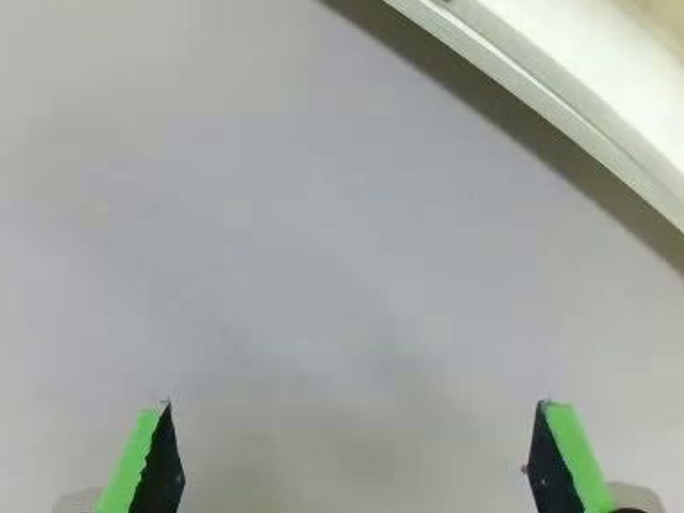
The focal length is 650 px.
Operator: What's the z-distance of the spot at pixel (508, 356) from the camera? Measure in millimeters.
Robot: 260
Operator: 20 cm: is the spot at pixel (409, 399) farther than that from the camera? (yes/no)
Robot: yes
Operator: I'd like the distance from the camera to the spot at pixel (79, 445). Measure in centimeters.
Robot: 23.3
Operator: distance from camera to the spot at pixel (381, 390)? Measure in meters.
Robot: 0.252
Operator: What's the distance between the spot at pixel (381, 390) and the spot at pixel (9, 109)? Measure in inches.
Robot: 7.7
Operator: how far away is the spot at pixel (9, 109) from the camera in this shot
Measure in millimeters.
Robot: 246
